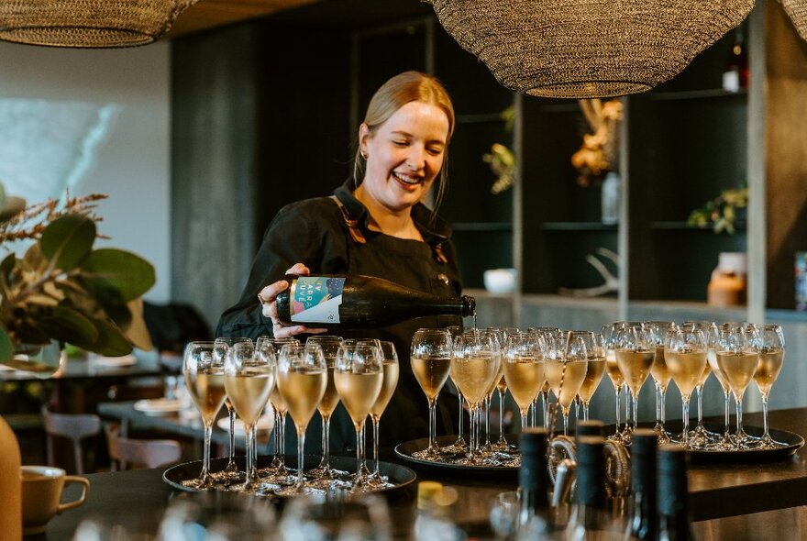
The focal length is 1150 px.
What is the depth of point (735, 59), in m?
5.152
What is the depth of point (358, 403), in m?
1.675
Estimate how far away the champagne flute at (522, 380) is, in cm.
187.2
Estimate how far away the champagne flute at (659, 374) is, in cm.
202.0
